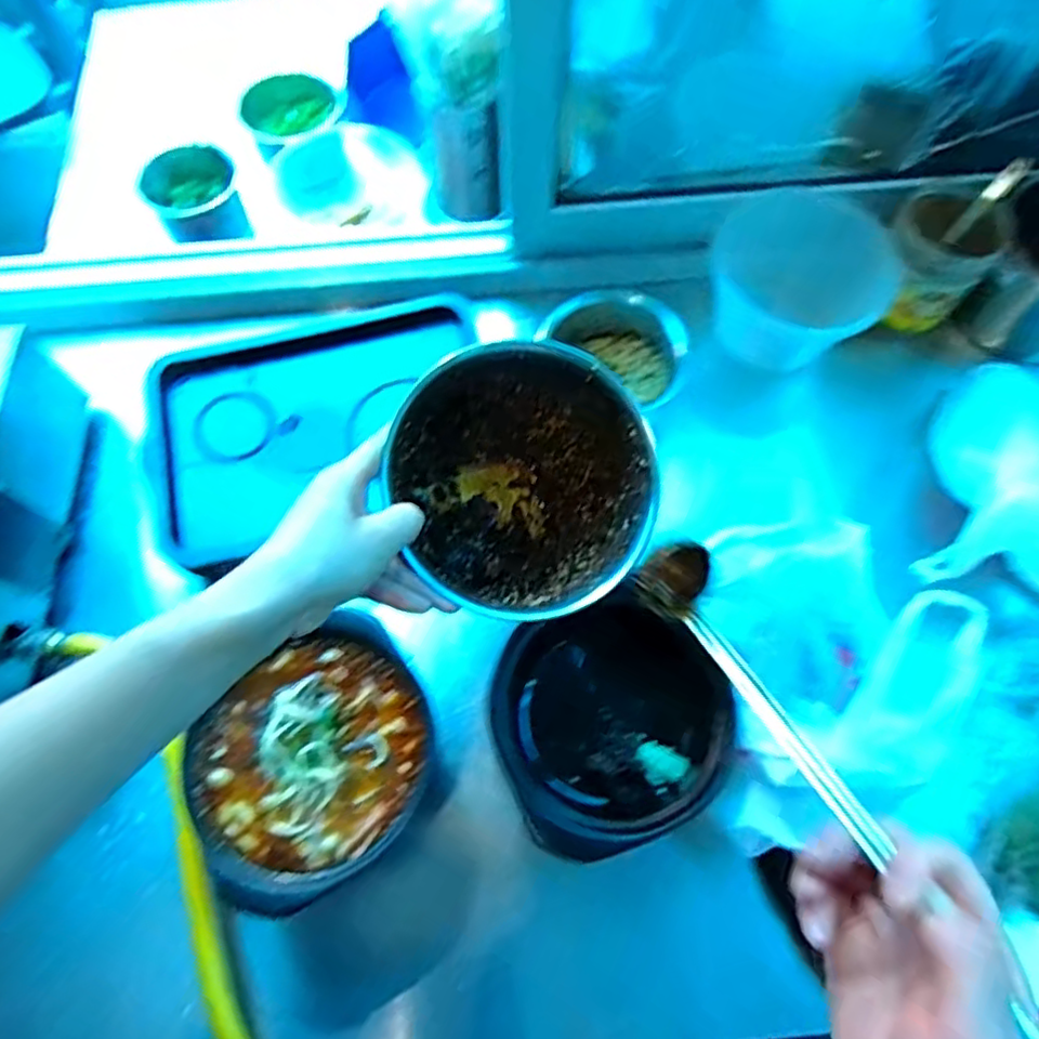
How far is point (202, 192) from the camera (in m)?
0.772
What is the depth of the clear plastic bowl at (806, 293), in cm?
69.3
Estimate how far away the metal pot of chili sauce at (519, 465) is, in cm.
43.7
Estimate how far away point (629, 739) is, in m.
0.499
